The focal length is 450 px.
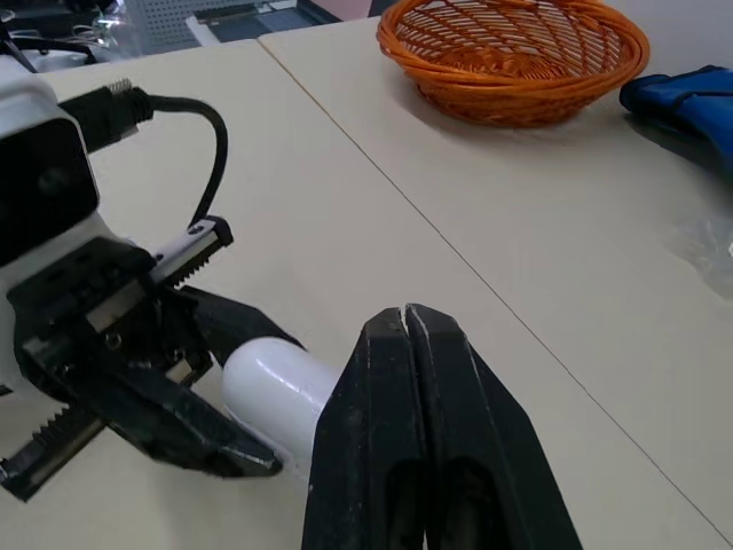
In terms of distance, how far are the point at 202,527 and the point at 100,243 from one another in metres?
0.151

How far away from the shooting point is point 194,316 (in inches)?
6.21

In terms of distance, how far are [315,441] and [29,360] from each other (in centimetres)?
12.6

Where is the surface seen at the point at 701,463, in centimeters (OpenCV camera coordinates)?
(19.4, 10.9, 25.9)

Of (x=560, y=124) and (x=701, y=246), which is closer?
(x=701, y=246)

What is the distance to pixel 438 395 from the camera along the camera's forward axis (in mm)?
65

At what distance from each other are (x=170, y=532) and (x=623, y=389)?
0.912 ft

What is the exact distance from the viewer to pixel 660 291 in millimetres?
346

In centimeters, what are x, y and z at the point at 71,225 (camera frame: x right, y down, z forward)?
(-10.2, -1.8, 15.1)

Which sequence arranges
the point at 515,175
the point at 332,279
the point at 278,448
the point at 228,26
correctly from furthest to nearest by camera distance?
1. the point at 228,26
2. the point at 515,175
3. the point at 332,279
4. the point at 278,448

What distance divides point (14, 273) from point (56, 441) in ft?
0.180

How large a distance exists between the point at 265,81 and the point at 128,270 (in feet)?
1.530

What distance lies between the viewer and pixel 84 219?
0.154 meters

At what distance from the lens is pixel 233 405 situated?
0.405 ft

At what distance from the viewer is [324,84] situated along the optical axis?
549mm

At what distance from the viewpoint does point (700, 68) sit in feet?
1.687

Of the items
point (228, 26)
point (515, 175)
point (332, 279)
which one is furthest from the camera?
point (228, 26)

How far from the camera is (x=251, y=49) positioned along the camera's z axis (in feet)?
2.020

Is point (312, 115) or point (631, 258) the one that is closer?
point (631, 258)

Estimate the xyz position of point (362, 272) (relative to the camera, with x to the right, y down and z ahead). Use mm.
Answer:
(-5, -4, 343)

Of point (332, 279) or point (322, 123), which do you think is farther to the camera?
point (322, 123)

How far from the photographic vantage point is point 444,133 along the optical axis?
483 mm

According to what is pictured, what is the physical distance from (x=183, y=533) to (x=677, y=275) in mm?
391
